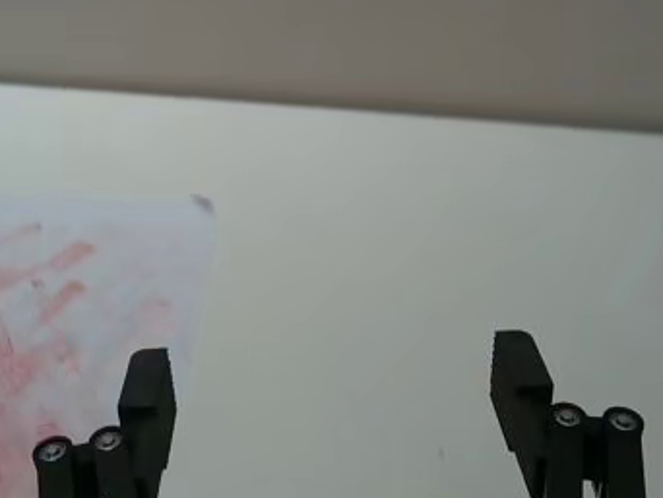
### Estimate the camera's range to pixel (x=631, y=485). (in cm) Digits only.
14.4

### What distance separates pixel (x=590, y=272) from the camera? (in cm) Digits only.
36.7

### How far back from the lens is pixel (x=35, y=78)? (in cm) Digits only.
48.3

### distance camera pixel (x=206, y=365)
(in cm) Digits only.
32.3

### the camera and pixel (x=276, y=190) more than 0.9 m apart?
No

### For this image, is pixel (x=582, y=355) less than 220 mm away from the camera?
No

